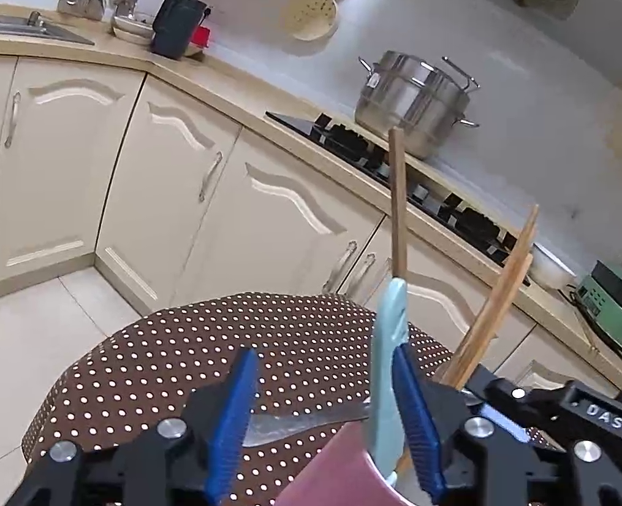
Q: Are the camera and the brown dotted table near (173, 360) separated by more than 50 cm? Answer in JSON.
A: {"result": false}
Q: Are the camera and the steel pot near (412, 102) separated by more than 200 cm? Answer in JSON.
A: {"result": false}
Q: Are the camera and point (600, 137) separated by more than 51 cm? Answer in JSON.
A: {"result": true}
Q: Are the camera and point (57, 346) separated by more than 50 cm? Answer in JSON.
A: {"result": true}
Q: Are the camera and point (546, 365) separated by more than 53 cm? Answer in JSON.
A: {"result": true}
